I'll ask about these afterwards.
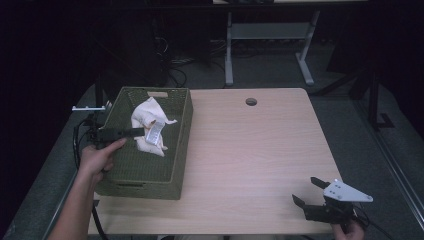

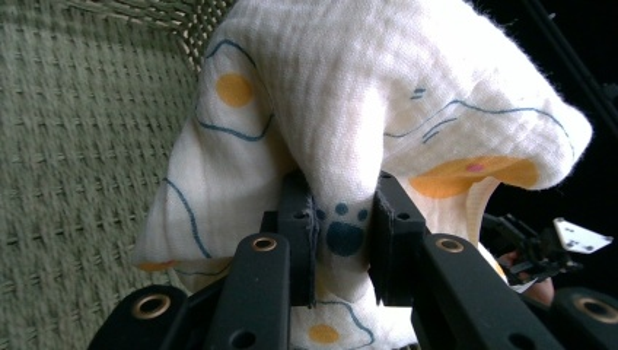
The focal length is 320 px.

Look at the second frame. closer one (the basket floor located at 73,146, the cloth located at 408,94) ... the cloth
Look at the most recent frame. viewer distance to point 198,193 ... 0.098 meters
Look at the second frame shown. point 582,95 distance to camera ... 0.694 meters
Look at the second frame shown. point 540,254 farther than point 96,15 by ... 0.208 meters
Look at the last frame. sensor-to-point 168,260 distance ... 0.103 meters
